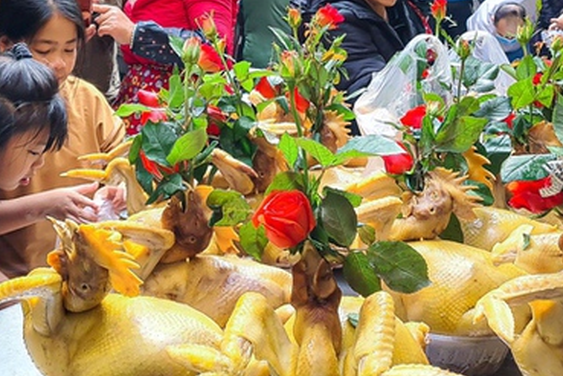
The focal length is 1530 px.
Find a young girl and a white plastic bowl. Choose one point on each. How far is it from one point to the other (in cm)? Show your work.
Young girl: at (87, 129), depth ≈ 349.2 cm
White plastic bowl: at (467, 353), depth ≈ 248.2 cm
Gap in the image plane ≈ 89.0 cm
Depth gap = 349.2 - 248.2 = 101.0 cm
Straight-line distance = sqrt(gap in the image plane^2 + depth gap^2) = sqrt(89.0^2 + 101.0^2) = 134.6 cm
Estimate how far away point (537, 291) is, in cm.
221.2
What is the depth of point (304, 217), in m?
2.169
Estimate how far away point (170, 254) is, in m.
2.476
